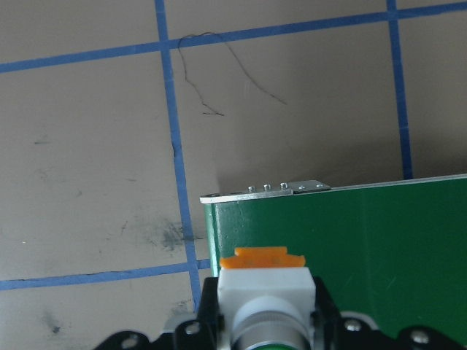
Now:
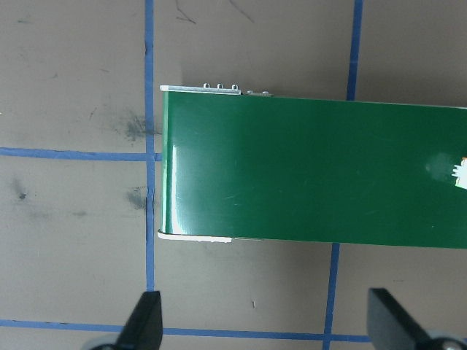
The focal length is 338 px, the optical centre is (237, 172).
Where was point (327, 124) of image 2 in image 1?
[399, 211]
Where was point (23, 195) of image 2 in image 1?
[57, 329]
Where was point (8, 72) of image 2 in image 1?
[29, 197]
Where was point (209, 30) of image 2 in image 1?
[239, 121]
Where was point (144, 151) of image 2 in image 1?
[184, 260]
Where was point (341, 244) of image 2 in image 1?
hidden
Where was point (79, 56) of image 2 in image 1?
[102, 169]
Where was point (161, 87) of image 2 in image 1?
[202, 199]
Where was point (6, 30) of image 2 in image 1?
[22, 153]
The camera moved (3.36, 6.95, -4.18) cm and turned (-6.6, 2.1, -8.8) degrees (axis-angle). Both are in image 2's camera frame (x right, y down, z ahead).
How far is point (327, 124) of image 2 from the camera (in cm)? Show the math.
Match in image 1: (399, 211)
Lens distortion: small
Without the rotation = (399, 211) rotated by (6.6, -2.1, 8.8) degrees = (378, 194)
Disparity in y = 194 - 124 = 70 px
Pixels from centre = 194 - 172 = 22 px
Depth = (focal length × move down - pixels from centre × move ahead) / disparity = (338 × 6.95 - 22 × (-4.18)) / 70 = (2349.1 - (-91.96)) / 70 = 2441.06 / 70 = 34.9 cm
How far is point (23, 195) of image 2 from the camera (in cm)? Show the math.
Match in image 1: (57, 329)
Lens distortion: small
Without the rotation = (57, 329) rotated by (6.6, -2.1, 8.8) degrees = (30, 258)
Disparity in y = 258 - 195 = 63 px
Pixels from centre = 258 - 172 = 86 px
Depth = (focal length × move down - pixels from centre × move ahead) / disparity = (338 × 6.95 - 86 × (-4.18)) / 63 = (2349.1 - (-359.48)) / 63 = 2708.58 / 63 = 43.0 cm
